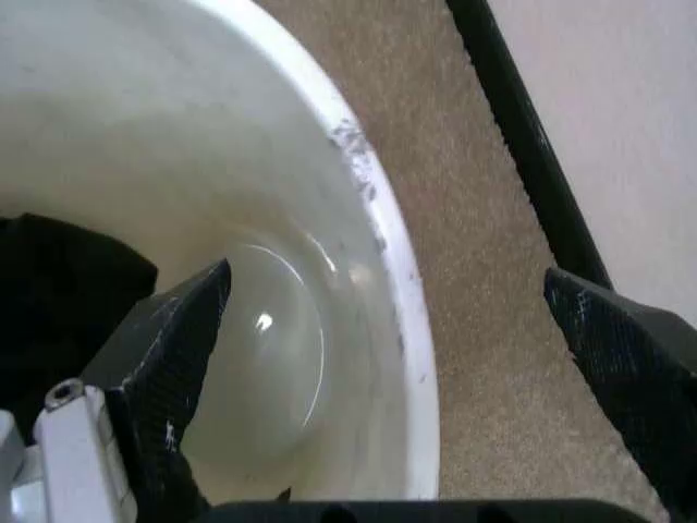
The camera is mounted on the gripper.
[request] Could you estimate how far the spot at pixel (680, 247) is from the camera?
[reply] 25.8 cm.
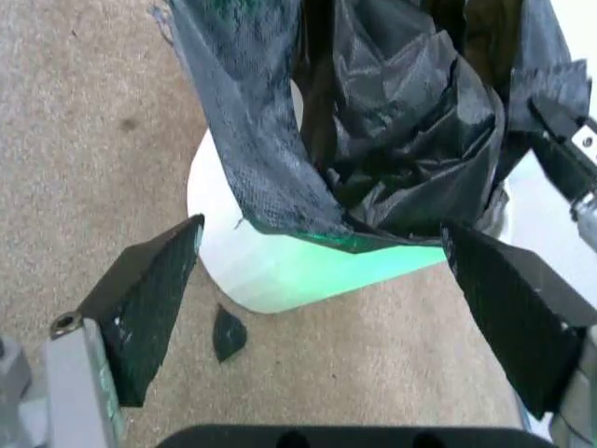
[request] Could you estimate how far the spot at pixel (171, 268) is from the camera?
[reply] 10.0 cm.
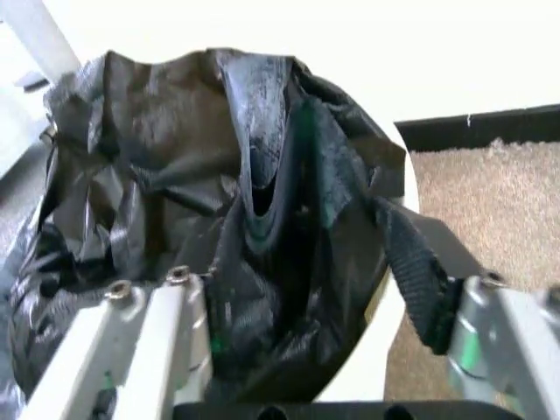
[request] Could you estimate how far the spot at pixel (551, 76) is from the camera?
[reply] 40.9 cm.
